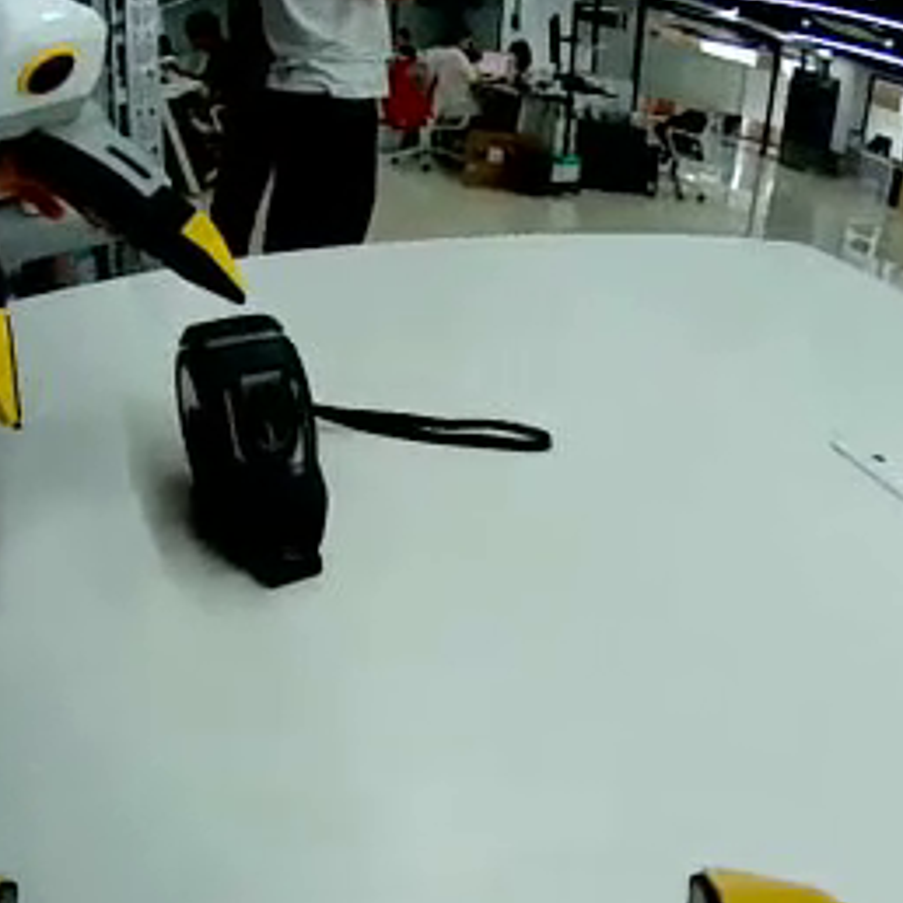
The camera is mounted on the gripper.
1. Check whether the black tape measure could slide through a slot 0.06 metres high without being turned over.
No
